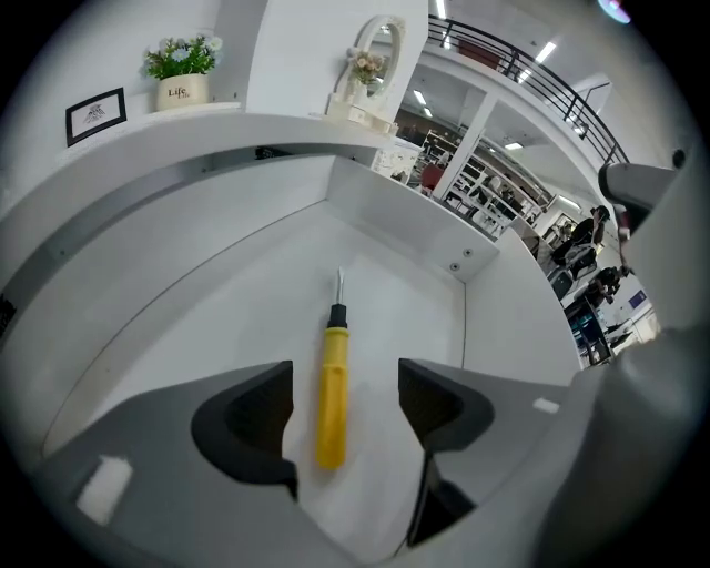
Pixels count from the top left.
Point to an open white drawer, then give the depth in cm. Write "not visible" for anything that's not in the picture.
[212, 334], 11.2 cm
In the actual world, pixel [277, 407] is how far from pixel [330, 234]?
about 20.3 cm
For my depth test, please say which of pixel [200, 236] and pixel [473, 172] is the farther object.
pixel [473, 172]
